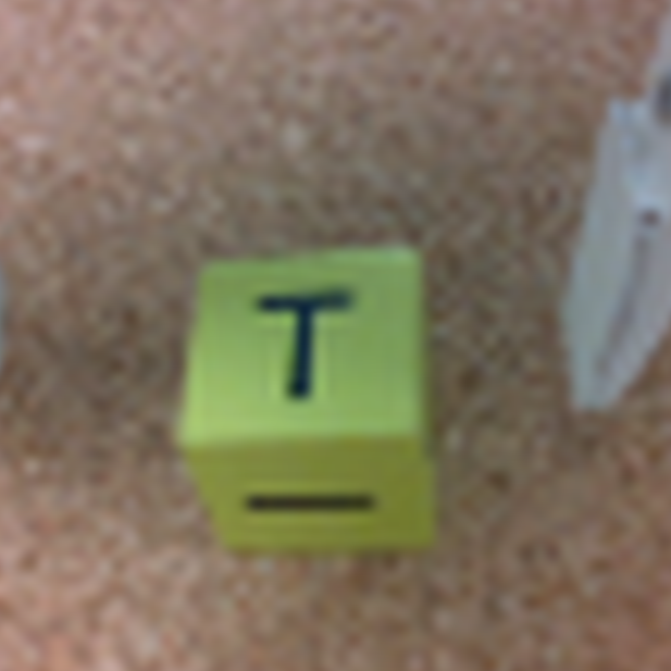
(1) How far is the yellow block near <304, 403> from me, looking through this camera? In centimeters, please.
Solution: 19 centimeters
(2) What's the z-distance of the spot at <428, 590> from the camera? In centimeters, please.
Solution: 20 centimeters
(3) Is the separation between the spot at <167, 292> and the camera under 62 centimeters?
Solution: yes
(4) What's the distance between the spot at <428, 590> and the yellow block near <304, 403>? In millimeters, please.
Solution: 39 millimeters
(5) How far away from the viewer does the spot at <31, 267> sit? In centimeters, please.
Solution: 26 centimeters
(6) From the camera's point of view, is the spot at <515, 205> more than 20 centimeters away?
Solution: yes
